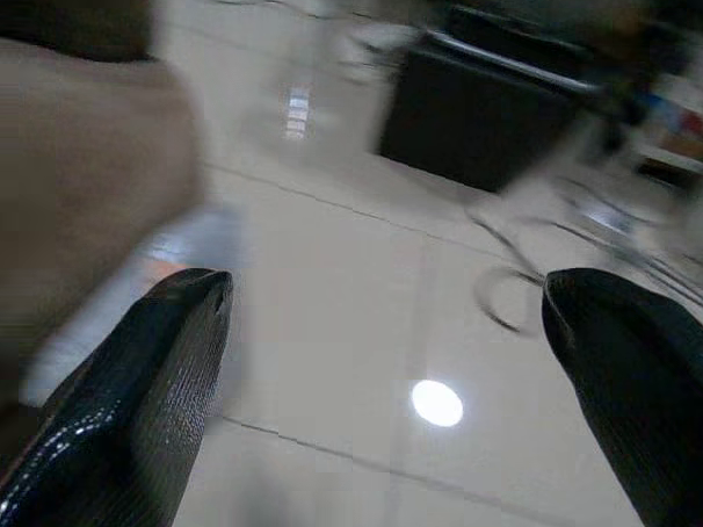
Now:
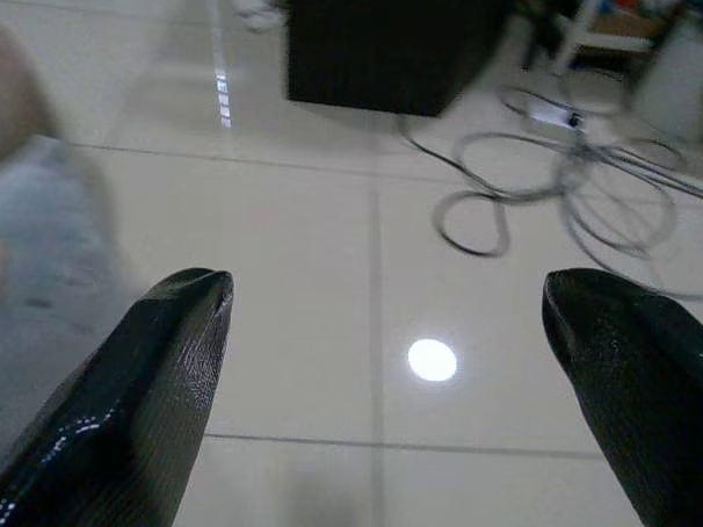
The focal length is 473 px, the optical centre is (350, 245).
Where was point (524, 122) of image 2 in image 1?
[576, 215]
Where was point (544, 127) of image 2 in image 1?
[593, 223]
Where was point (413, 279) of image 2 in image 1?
[449, 337]
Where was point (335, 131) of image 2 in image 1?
[407, 190]
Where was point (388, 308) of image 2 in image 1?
[423, 357]
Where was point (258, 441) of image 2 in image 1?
[298, 444]
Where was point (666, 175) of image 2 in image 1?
[693, 290]
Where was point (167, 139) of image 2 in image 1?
[265, 168]
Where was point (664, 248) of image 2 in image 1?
hidden
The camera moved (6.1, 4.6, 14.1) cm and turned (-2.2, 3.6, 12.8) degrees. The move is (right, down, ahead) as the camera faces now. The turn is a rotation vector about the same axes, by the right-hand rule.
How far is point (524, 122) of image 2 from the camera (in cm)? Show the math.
Same point in image 1: (576, 215)
Lens distortion: small
Corrected for the turn = (576, 215) rotated by (2.2, -3.6, -12.8) degrees = (528, 153)
Parallax in y = 153 − 122 = 31 px
Pixels from centre = 153 − 245 = -92 px
Depth = (focal length × move down − pixels from centre × move ahead) / parallax = (473 × 4.6 − (-92) × 14.1) / 31 = (2175.8 − (-1297.2)) / 31 = 3473 / 31 = 112.0 cm
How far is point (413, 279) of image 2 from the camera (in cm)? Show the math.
Same point in image 1: (449, 337)
Lens distortion: small
Corrected for the turn = (449, 337) rotated by (2.2, -3.6, -12.8) degrees = (434, 297)
Parallax in x = 434 − 413 = 21 px
Pixels from centre = 434 − 350 = 84 px
Depth = (focal length × move right − pixels from centre × move ahead) / parallax = (473 × 6.1 − 84 × 14.1) / 21 = (2885.3 − 1184.4) / 21 = 1700.9 / 21 = 81.0 cm
